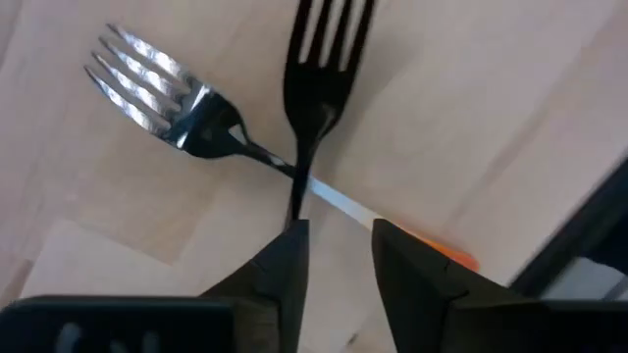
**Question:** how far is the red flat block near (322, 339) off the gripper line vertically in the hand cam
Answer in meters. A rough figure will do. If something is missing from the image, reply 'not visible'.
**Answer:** not visible

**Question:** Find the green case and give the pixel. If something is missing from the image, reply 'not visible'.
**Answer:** not visible

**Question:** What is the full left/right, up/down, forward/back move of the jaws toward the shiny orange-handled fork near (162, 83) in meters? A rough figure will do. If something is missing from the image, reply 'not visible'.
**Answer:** left: 0.06, then up: 0.05, then forward: 0.00

